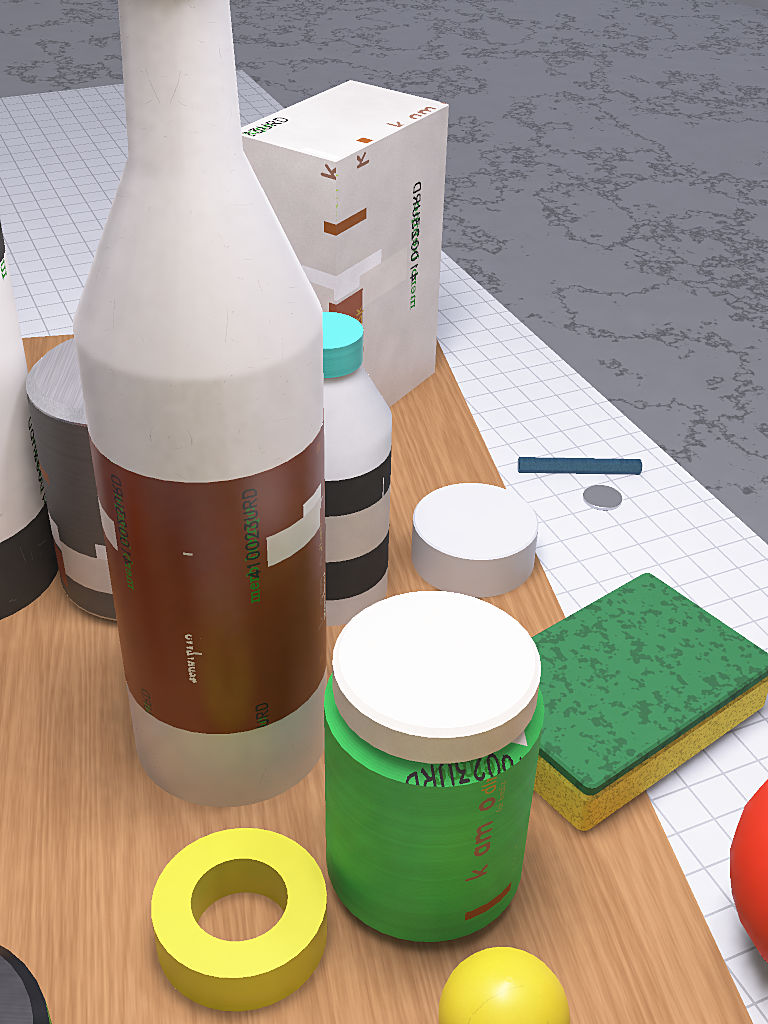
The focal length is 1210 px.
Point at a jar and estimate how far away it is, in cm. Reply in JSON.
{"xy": [430, 763], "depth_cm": 35.8}
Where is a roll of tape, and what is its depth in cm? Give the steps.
Location: (251, 961)
Opposite edges: (238, 828), (238, 1010)
Apparent size = 1010 - 828 = 182 px
Physical size ≈ 6.0 cm
Depth = focal length * physical size / apparent size = 1210 * 6.0 / 182 = 39.9 cm
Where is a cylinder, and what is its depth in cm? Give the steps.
Location: (474, 539)
Opposite edges: (412, 532), (535, 547)
Apparent size = sqrt((535 - 412)^2 + (547 - 532)^2) = 124 px
Physical size ≈ 5.6 cm
Depth = focal length * physical size / apparent size = 1210 * 5.6 / 124 = 54.6 cm
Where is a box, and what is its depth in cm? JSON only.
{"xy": [364, 215], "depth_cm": 58.7}
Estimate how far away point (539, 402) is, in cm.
69.1
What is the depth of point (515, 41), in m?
3.402
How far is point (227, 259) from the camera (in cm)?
33.8
